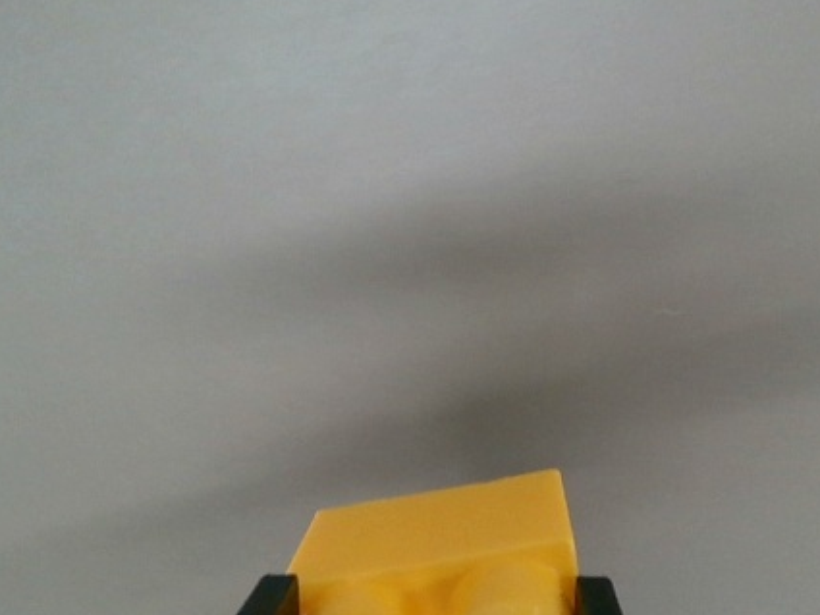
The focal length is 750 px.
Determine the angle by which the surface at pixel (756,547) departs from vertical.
90 deg
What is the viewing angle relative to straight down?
15 deg
